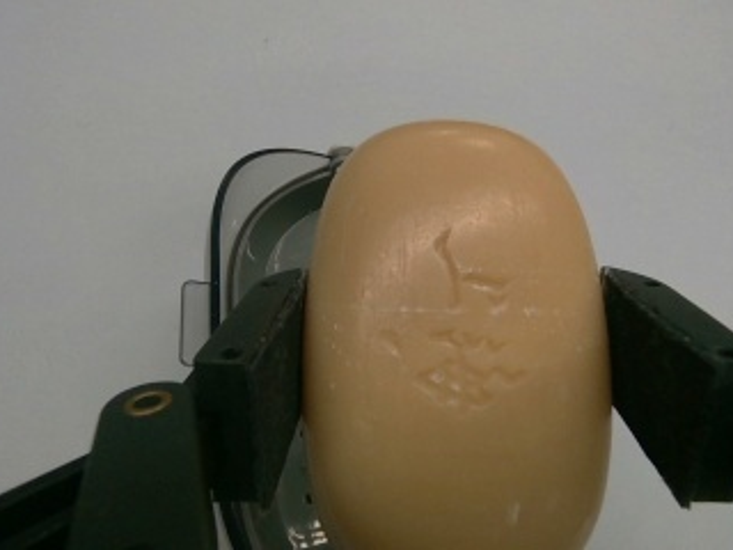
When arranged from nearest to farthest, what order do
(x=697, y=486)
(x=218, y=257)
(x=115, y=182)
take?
(x=697, y=486), (x=218, y=257), (x=115, y=182)

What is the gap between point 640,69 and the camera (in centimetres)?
26.5

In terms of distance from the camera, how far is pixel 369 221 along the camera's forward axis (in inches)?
3.39

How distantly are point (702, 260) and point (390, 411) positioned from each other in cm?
18.8

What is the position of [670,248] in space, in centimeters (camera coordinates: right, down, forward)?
(13.0, -1.1, 20.3)

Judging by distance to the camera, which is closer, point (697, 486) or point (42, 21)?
point (697, 486)

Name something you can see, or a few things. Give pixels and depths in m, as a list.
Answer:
- grey soap dish (253, 230): 0.156 m

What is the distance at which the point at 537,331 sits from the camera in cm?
7.8

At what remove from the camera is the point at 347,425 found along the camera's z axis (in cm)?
7.7

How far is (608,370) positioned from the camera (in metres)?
0.084

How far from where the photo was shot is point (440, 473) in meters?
0.072

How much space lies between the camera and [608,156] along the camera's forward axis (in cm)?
22.9

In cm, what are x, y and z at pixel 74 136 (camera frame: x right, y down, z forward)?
(-12.5, -6.0, 22.2)

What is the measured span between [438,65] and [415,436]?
230mm

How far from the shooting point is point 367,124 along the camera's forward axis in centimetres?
23.3

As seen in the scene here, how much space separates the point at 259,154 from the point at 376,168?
0.200ft

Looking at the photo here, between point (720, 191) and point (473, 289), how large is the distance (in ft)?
0.687

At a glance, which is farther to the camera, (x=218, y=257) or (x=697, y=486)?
(x=218, y=257)
